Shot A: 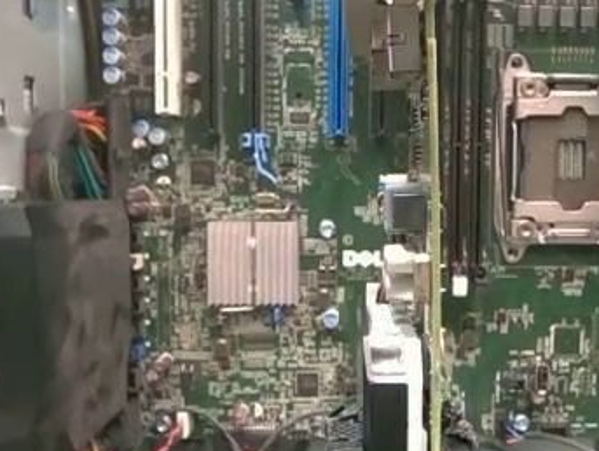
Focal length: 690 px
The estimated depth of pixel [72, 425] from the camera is 27.1 centimeters.
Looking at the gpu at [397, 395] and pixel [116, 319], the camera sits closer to the gpu at [397, 395].
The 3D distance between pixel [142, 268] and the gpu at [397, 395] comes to 24.5 centimeters.
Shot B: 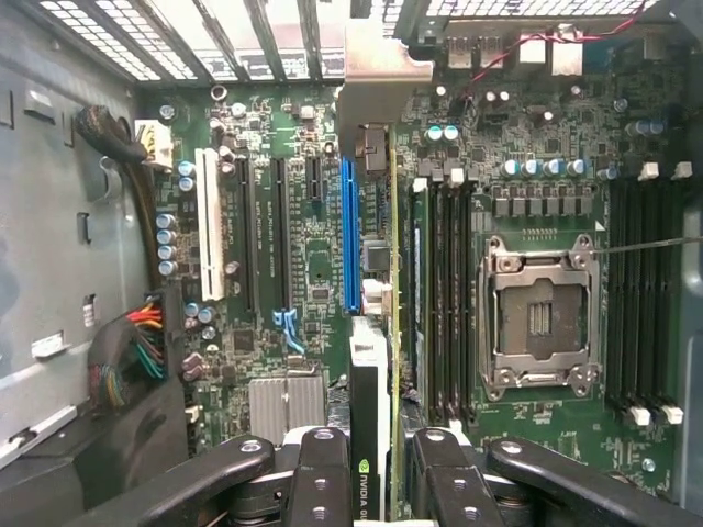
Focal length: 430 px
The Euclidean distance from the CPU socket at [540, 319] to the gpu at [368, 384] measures 18.1 centimeters.
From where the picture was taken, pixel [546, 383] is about 26.7 centimeters away.
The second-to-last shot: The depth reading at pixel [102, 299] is 29.3 centimeters.
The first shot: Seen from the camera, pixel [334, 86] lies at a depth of 33.1 centimeters.
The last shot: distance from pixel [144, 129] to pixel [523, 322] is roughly 24.4 centimeters
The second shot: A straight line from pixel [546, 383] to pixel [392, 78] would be 22.3 centimeters long.
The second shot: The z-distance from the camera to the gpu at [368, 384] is 12.3 centimeters.
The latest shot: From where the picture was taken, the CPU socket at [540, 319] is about 26.6 centimeters away.
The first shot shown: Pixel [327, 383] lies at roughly 34.9 centimeters from the camera.
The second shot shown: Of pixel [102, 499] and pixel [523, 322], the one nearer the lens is pixel [102, 499].
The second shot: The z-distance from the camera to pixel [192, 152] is 25.3 centimeters.
